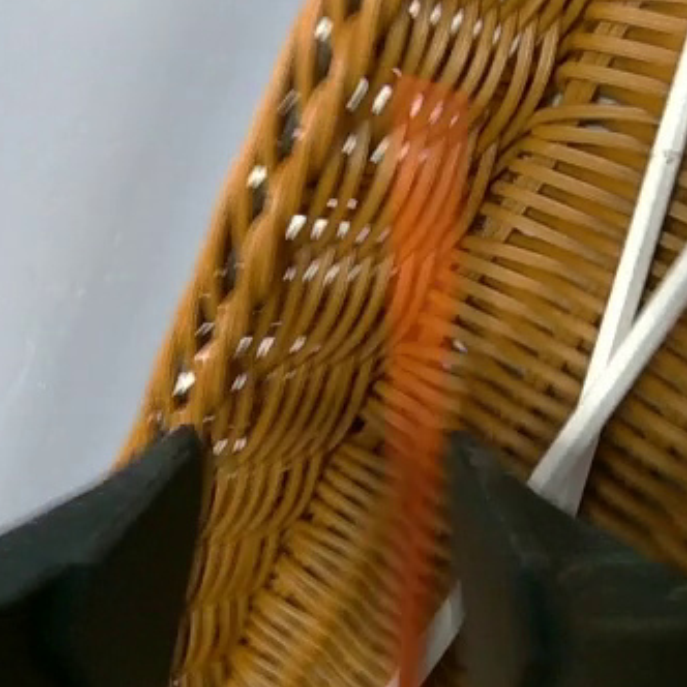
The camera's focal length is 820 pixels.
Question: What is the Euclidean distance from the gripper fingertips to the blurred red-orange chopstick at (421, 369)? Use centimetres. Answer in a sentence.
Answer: The distance from the fingertips to the blurred red-orange chopstick at (421, 369) is 5 cm.

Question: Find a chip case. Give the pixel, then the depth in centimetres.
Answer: This photo doesn't show any chip case.

